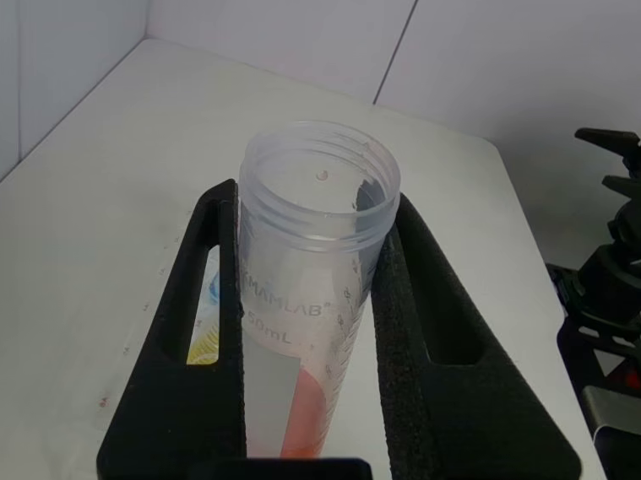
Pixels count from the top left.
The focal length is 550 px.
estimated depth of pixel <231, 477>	6.2 cm
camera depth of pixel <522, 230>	73.3 cm
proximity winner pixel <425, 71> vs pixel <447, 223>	pixel <447, 223>
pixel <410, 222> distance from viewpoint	11.6 cm
